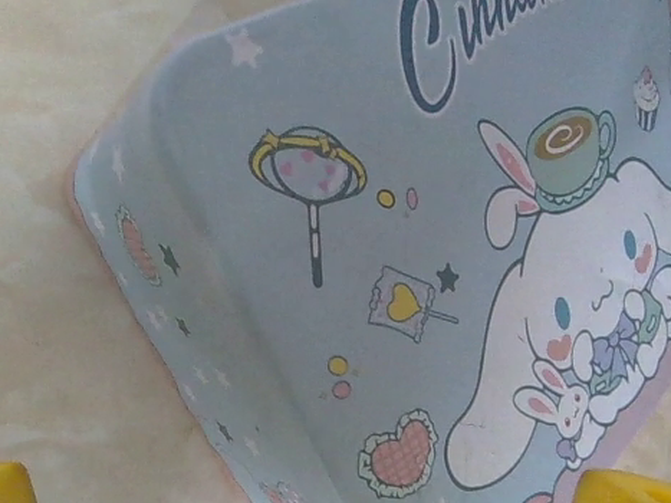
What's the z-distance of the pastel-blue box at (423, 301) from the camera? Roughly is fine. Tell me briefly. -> In camera coordinates, the pastel-blue box at (423, 301) has a depth of 0.11 m.
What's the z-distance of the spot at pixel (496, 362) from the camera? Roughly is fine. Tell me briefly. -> In camera coordinates, the spot at pixel (496, 362) has a depth of 0.12 m.
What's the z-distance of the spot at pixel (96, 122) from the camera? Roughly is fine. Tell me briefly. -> In camera coordinates, the spot at pixel (96, 122) has a depth of 0.14 m.
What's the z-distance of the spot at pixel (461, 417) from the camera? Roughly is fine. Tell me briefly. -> In camera coordinates, the spot at pixel (461, 417) has a depth of 0.11 m.
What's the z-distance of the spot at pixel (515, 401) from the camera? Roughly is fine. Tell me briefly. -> In camera coordinates, the spot at pixel (515, 401) has a depth of 0.12 m.
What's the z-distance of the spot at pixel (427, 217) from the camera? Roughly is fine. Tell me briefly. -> In camera coordinates, the spot at pixel (427, 217) has a depth of 0.11 m.
